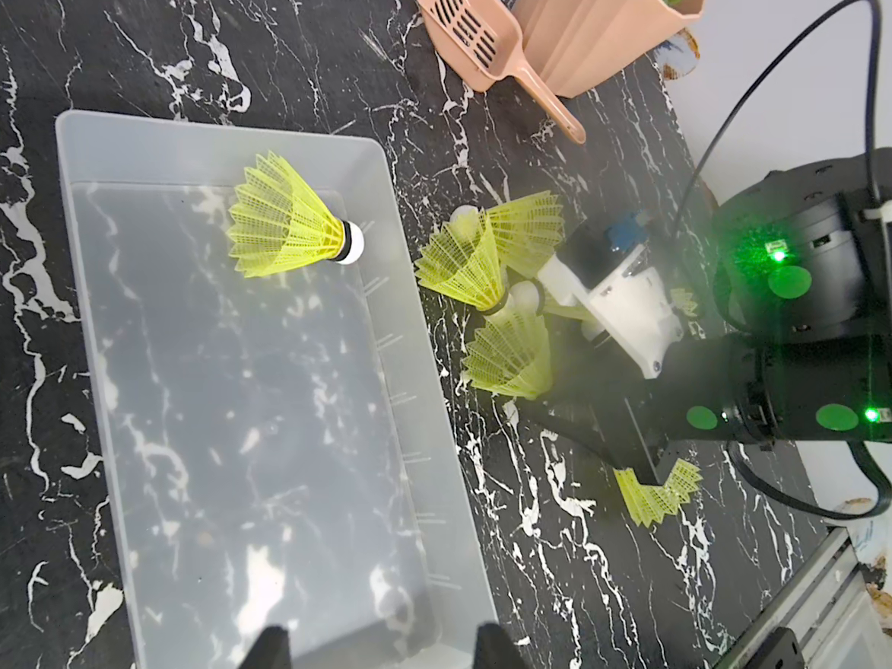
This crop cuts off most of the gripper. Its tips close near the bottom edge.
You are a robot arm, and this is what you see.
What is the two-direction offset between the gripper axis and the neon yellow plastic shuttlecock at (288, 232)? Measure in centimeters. left by 5.2, up by 2.4
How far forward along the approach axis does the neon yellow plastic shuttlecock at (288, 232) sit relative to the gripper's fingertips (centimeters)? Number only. 20.8
